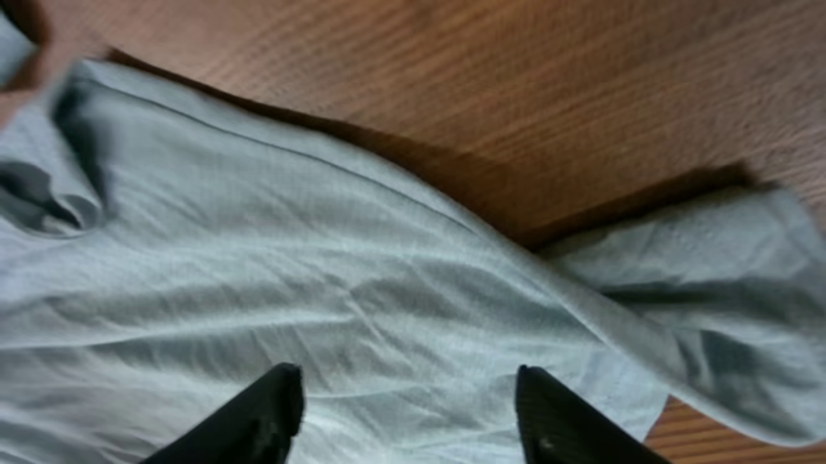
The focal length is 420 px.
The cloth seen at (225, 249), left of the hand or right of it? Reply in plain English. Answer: To bring the tool in line with the cloth seen at (225, 249), nudge it left.
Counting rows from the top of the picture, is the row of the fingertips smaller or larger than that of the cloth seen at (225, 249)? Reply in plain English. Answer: The row number is larger for the fingertips.
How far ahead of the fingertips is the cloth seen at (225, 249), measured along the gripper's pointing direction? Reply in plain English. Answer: Along the gripper's pointing direction, the cloth seen at (225, 249) lies ahead of the fingertips by 7.8 centimetres.
